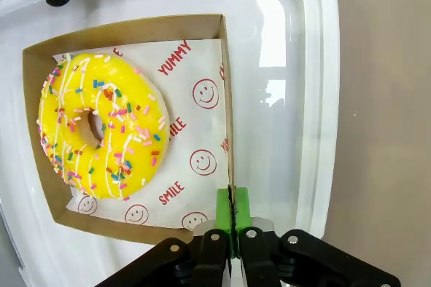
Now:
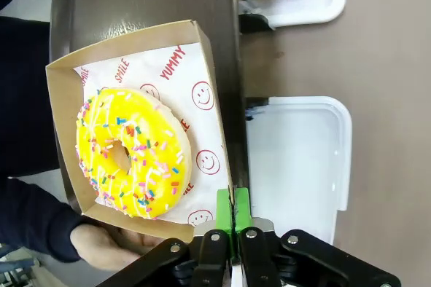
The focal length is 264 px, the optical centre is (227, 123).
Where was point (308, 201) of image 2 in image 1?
hidden
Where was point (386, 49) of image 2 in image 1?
out of view
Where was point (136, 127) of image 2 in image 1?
moved
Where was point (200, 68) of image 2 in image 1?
moved
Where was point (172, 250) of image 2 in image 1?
on the gripper
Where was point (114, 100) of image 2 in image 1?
moved
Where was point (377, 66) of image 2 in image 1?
out of view
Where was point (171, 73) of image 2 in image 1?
moved
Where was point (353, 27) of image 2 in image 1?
out of view
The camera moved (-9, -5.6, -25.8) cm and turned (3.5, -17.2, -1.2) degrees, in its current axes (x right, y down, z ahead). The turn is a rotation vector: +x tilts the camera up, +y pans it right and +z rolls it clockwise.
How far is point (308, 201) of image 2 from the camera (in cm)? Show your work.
Match in image 1: hidden, so can't triangulate
Depth ≈ 41.9 cm
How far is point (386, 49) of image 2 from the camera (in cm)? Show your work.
Match in image 1: out of view, so can't triangulate
Depth ≈ 34.7 cm
